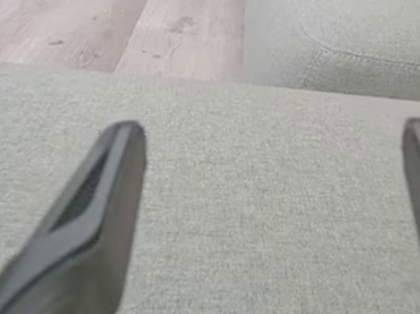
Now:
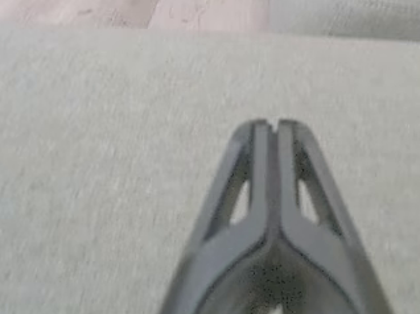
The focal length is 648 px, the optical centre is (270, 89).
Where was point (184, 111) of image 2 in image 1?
[163, 166]
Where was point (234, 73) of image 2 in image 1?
[213, 127]
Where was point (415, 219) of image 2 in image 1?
[390, 288]
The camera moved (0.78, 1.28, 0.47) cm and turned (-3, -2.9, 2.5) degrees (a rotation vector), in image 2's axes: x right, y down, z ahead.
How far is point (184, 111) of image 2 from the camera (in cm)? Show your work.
Match in image 1: (163, 166)
Lens distortion: small
Without the rotation = (163, 166) rotated by (3, 2.9, -2.5) degrees = (200, 135)
Parallax in y = 135 - 111 = 24 px
Pixels from centre = 135 - 89 = 46 px
Depth = (focal length * move down - pixels from centre * move ahead) / parallax = (648 * 1.28 - 46 * 0.47) / 24 = (829.44 - 21.62) / 24 = 807.82 / 24 = 33.7 cm
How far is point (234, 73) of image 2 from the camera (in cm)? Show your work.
Match in image 1: (213, 127)
Lens distortion: small
Without the rotation = (213, 127) rotated by (3, 2.9, -2.5) degrees = (247, 95)
Parallax in y = 95 - 73 = 22 px
Pixels from centre = 95 - 89 = 6 px
Depth = (focal length * move down - pixels from centre * move ahead) / parallax = (648 * 1.28 - 6 * 0.47) / 22 = (829.44 - 2.82) / 22 = 826.62 / 22 = 37.6 cm
